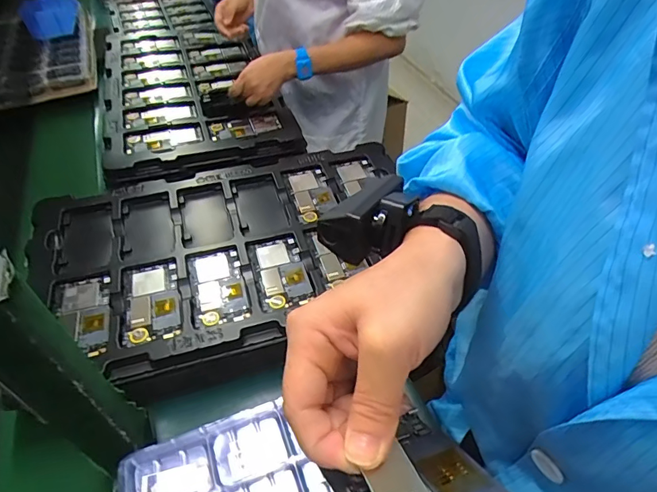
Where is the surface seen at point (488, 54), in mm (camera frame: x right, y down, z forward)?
(126, -151, 349)

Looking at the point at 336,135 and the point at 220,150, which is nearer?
the point at 220,150

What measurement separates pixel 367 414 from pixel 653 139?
15.7cm

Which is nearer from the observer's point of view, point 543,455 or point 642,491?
point 642,491

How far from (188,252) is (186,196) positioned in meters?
0.13

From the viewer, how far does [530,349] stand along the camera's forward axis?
0.730 feet

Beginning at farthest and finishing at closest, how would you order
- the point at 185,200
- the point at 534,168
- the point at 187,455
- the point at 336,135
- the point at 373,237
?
the point at 336,135 → the point at 185,200 → the point at 187,455 → the point at 373,237 → the point at 534,168

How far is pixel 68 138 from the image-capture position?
1056 millimetres

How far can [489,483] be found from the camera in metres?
0.20

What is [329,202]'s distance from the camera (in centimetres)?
70.3

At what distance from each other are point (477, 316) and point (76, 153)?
116.0 centimetres

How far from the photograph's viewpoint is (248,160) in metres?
0.76

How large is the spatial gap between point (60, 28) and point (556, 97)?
1491 millimetres

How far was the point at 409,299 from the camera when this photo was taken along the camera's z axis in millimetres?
196

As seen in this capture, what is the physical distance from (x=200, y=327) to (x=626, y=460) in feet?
1.45

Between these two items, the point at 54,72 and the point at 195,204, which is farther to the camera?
the point at 54,72

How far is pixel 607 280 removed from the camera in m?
0.18

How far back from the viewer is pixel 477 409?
303 millimetres

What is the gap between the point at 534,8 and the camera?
229mm

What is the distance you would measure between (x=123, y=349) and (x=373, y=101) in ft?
2.45

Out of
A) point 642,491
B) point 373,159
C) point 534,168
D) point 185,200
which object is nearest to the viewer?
point 642,491

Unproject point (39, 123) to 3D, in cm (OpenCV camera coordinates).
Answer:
(-62.4, -26.6, 95.5)

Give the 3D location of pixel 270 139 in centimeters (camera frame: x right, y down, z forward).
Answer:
(-10.3, -18.8, 78.2)
